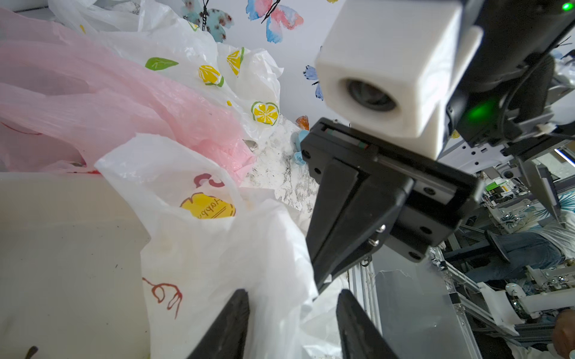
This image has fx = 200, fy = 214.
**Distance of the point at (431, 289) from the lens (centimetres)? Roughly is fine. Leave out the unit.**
66

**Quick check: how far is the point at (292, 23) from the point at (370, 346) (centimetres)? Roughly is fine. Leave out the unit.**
68

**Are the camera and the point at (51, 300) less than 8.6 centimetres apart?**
no

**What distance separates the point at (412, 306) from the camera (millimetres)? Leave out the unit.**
553

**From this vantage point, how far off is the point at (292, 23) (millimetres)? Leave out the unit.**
559

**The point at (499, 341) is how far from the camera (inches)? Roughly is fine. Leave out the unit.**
37

